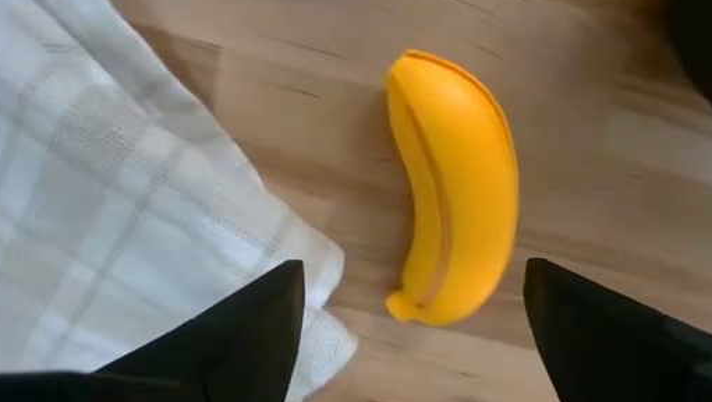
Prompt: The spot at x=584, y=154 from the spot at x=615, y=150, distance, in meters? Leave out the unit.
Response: 0.012

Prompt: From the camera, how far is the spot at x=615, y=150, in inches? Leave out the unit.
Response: 6.4

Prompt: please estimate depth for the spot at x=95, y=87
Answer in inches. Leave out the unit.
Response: 5.2

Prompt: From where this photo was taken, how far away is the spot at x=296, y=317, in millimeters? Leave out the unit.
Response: 97

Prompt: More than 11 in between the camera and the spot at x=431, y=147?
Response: no

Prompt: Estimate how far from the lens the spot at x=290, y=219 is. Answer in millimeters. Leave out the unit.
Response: 151

